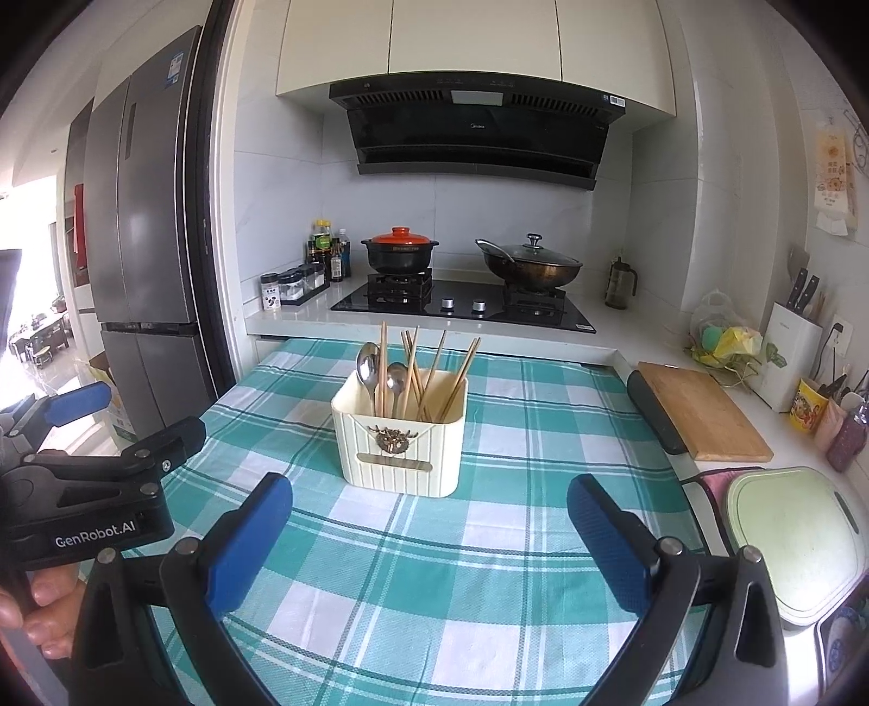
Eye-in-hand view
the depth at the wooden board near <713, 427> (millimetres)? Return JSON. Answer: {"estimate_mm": 414}
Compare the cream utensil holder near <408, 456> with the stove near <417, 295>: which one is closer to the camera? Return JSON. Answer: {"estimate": "cream utensil holder"}
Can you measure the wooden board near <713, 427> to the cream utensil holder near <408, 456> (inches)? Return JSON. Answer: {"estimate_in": 20.3}
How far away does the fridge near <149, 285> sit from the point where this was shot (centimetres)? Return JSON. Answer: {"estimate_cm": 81.0}
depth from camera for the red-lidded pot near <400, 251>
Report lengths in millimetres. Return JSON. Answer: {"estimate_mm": 958}
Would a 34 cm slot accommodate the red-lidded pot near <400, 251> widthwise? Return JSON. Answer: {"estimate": true}
